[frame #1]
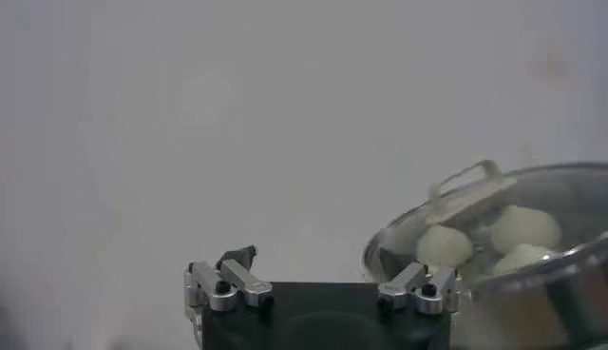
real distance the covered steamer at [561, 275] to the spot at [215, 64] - 0.65 m
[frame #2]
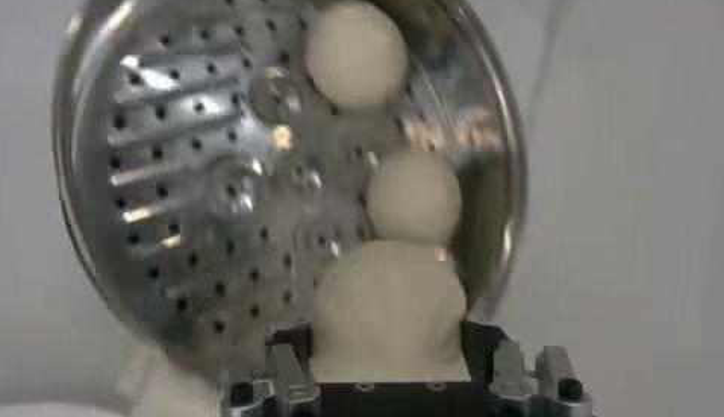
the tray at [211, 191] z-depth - 0.32 m
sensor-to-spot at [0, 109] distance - 0.40 m
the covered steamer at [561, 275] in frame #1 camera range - 0.24 m
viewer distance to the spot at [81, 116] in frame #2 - 0.28 m
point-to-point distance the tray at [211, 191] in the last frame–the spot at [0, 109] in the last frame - 0.22 m
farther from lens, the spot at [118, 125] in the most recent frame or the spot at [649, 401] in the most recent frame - the spot at [649, 401] in the most recent frame
